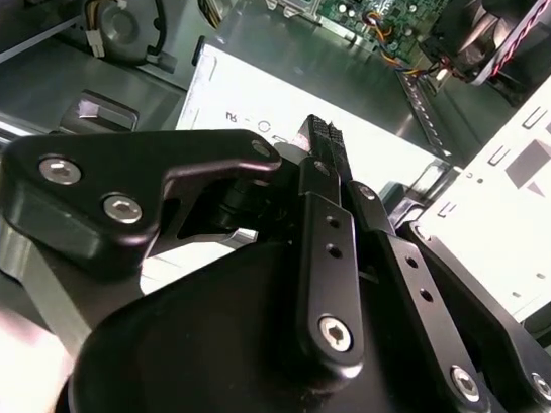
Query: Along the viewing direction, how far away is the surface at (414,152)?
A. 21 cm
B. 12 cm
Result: A
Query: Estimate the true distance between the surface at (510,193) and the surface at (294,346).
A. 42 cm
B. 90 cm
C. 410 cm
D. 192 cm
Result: A
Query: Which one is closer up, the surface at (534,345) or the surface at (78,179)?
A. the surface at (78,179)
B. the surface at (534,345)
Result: A
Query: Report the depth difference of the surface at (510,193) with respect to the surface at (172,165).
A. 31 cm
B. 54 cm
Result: A
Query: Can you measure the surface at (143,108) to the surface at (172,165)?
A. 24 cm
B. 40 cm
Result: A
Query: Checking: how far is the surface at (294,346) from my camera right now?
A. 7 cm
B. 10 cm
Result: A
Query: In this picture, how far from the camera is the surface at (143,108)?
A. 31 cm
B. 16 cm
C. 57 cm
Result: A
